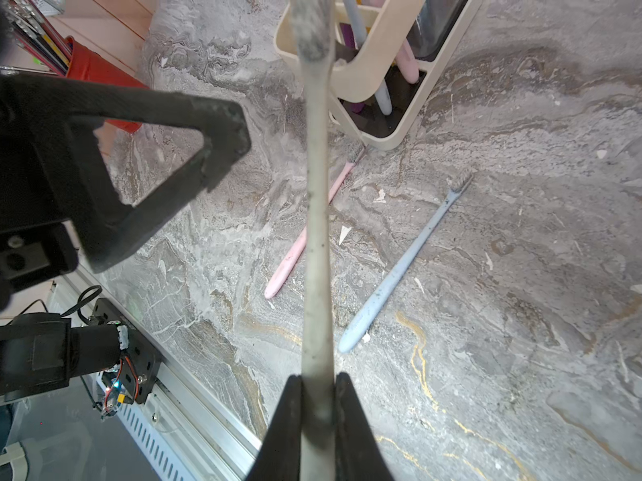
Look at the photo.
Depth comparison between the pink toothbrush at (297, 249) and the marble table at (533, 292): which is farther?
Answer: The pink toothbrush is deeper.
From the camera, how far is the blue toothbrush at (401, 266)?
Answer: The blue toothbrush at (401, 266) sits about 23.8 cm away.
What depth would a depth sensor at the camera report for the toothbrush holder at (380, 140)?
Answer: That's 25.1 cm.
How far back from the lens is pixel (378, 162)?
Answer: Roughly 26.9 cm.
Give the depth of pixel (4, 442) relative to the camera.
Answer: Close to 60.2 cm.
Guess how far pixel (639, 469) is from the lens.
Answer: 16.4 cm.
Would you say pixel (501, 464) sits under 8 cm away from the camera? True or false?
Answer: false
